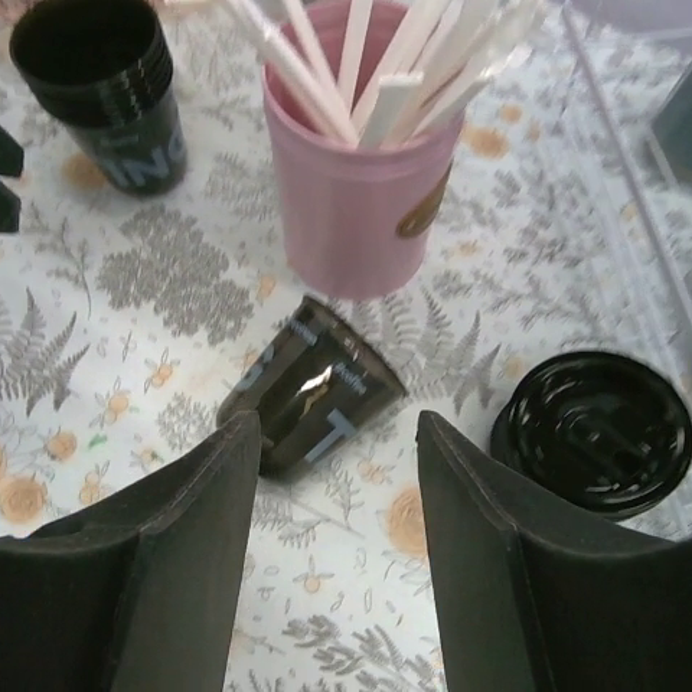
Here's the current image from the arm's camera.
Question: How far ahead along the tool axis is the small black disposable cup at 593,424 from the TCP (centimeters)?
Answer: around 8.3 centimeters

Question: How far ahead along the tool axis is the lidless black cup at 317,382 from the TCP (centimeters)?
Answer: around 10.2 centimeters

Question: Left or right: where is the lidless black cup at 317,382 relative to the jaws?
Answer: left

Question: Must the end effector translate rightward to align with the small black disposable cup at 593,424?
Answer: yes

